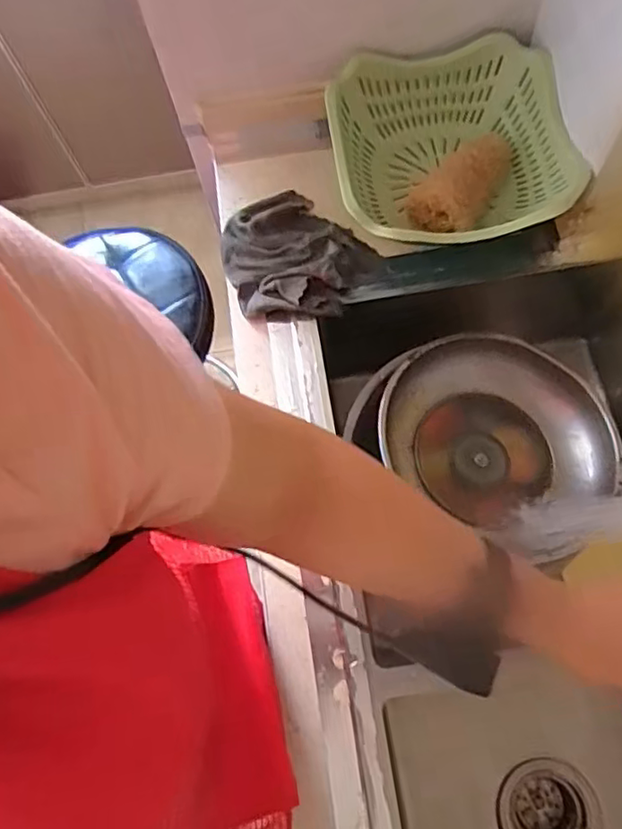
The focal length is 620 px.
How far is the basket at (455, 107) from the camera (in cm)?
70.1
